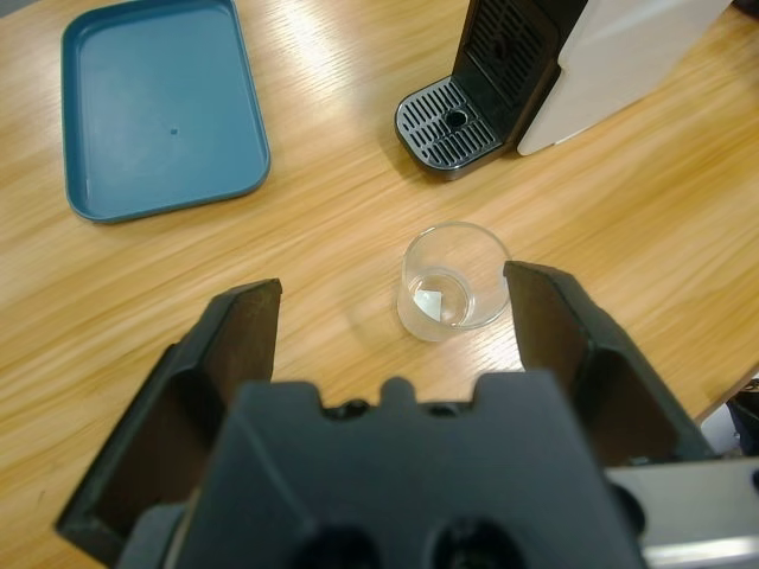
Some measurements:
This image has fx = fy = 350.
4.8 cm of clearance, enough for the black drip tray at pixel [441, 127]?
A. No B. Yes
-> A.
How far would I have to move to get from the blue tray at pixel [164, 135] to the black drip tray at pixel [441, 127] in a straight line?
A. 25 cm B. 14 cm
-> A.
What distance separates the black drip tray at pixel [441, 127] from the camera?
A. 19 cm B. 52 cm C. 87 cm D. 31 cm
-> D.
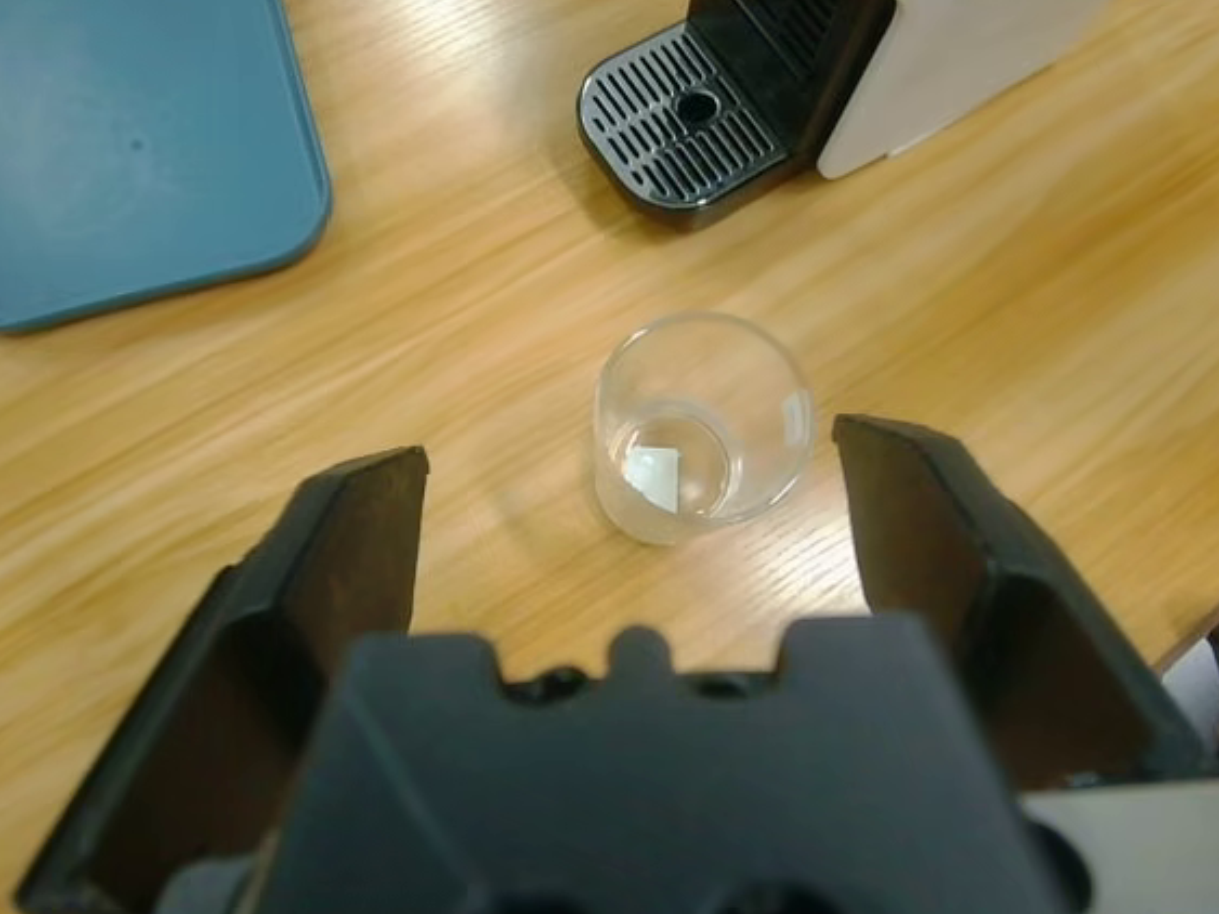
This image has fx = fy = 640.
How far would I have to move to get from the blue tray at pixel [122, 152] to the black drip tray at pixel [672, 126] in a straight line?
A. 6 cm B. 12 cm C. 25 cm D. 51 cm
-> C.
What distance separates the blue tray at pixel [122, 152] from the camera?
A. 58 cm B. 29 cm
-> B.
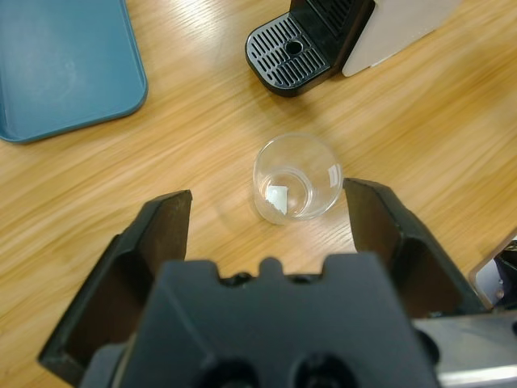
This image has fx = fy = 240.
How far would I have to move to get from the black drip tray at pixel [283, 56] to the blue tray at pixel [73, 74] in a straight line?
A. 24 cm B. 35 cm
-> A.
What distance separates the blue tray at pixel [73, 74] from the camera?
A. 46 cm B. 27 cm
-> B.
